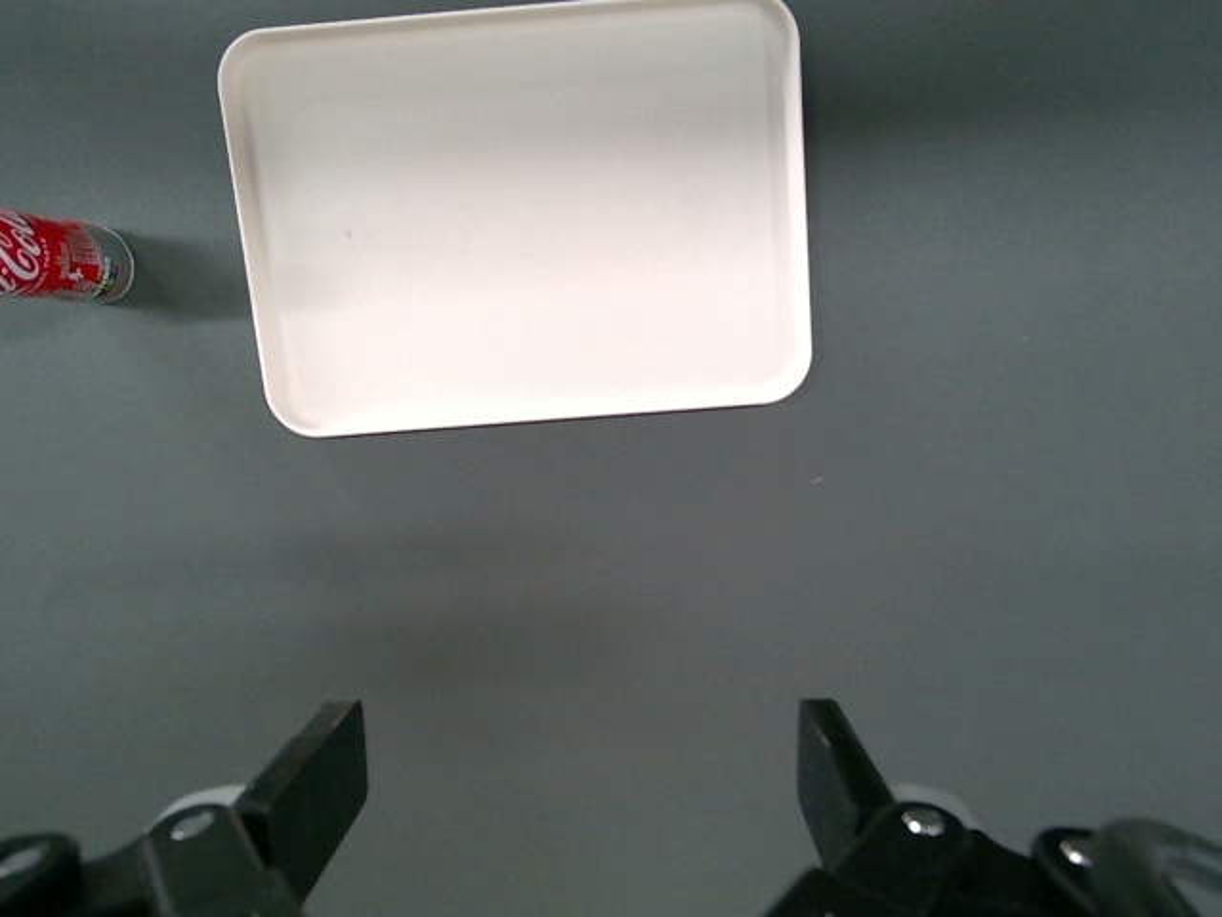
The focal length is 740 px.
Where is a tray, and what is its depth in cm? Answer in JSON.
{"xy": [516, 211], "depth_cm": 49.6}
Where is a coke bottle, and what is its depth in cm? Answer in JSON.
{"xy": [63, 258], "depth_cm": 43.8}
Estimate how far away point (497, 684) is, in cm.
54.8
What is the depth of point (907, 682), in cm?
55.0
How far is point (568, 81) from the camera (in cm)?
48.3
